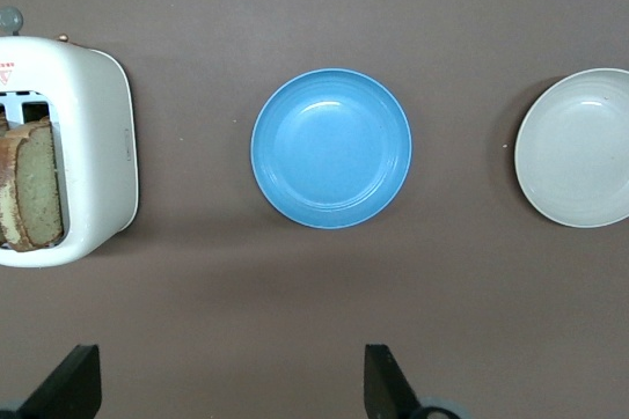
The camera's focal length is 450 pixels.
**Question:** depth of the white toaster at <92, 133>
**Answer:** About 43.3 centimeters.

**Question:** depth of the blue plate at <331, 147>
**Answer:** About 57.1 centimeters.

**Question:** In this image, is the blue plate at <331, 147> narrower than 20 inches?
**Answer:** Yes.

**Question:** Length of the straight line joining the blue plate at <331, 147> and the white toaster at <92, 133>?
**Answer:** About 28.8 centimeters.

